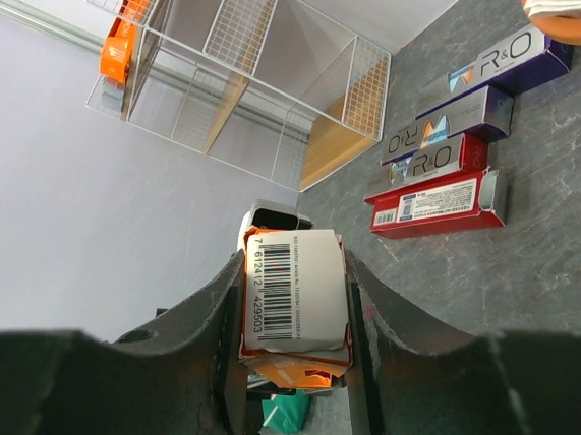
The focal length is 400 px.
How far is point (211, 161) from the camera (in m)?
0.941
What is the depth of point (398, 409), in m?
0.060
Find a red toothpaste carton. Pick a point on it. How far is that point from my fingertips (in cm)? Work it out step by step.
Where the fingertips would meet: pixel (297, 258), depth ≈ 14.9 cm
Red toothpaste carton: pixel (463, 202), depth ≈ 41.5 cm
Ahead = object depth − fingertip depth = 41.5 − 14.9 = 26.6 cm
Right of the fingertips ≈ 17.0 cm
Down from the fingertips ≈ -2.1 cm
Straight-line distance = √(ahead² + right² + down²) = √(26.6² + 17.0² + (-2.1)²) = 31.6 cm
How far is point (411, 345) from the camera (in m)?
0.064
